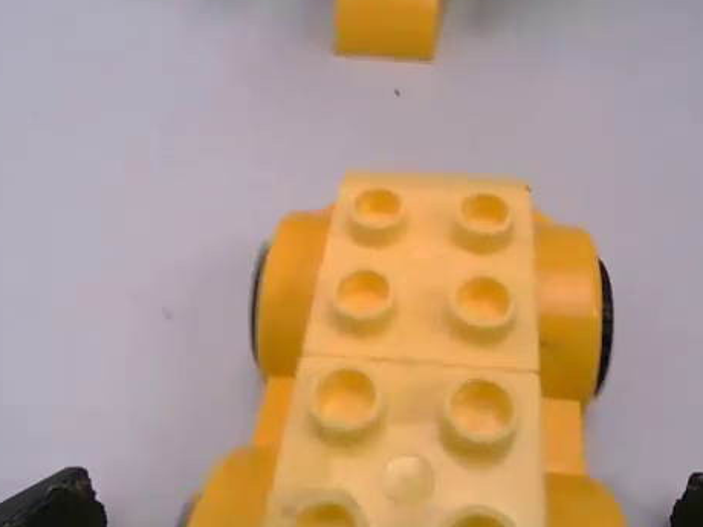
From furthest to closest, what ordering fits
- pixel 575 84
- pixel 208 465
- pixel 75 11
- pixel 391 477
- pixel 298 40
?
pixel 75 11 → pixel 298 40 → pixel 575 84 → pixel 208 465 → pixel 391 477

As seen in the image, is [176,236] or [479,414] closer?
[479,414]

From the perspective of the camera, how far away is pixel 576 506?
0.235 ft

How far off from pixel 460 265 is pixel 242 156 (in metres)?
0.098

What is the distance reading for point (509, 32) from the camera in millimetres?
202

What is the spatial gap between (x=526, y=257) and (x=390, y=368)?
2.8 cm

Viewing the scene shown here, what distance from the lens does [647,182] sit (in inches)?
6.00

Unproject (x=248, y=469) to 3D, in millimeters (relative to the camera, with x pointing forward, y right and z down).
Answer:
(83, -14, 29)

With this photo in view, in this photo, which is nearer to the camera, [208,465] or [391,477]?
[391,477]

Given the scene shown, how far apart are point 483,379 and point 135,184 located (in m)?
0.124

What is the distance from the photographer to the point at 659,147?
16.1cm

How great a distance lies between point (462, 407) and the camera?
74 millimetres

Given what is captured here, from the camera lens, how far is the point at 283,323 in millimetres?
100

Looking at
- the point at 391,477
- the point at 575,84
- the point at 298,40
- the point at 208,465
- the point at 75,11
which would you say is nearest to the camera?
the point at 391,477

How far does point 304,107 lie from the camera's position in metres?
0.183

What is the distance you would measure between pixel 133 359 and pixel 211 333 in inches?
0.68

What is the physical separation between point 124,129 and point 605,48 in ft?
0.504

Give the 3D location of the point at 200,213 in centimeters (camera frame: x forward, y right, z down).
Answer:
(15.7, -3.9, -1.3)

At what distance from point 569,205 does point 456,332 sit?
83 millimetres

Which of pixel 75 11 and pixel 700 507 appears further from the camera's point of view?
pixel 75 11

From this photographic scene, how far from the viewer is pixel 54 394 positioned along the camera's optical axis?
126mm

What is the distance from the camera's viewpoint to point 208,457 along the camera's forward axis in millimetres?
115

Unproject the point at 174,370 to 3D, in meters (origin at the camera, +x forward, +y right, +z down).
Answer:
(0.128, -0.037, 0.023)
